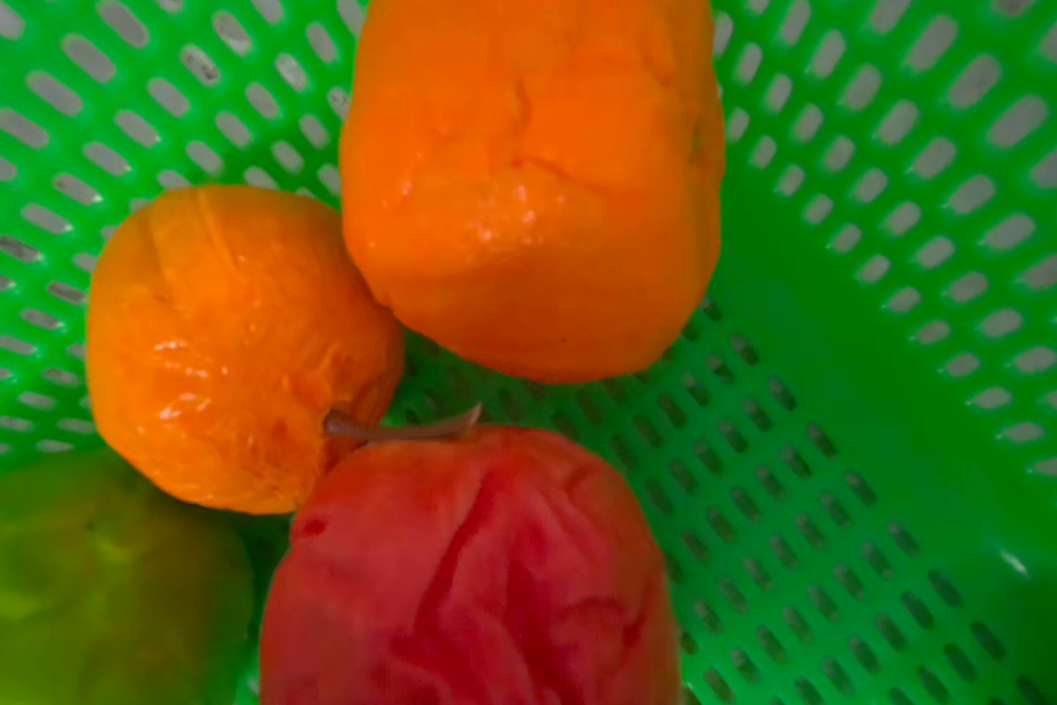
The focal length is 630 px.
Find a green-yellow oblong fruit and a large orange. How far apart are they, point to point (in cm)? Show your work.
Green-yellow oblong fruit: pixel (0, 693), depth ≈ 9.3 cm
Large orange: pixel (532, 141), depth ≈ 7.9 cm
Difference in the image plane ≈ 10.5 cm
Depth difference = 9.3 - 7.9 = 1.4 cm
Total distance = √(difference in the image plane² + depth difference²) = √(10.5² + 1.4²) = 10.6 cm
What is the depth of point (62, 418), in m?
0.137
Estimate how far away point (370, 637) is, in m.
0.079
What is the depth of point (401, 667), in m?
0.077
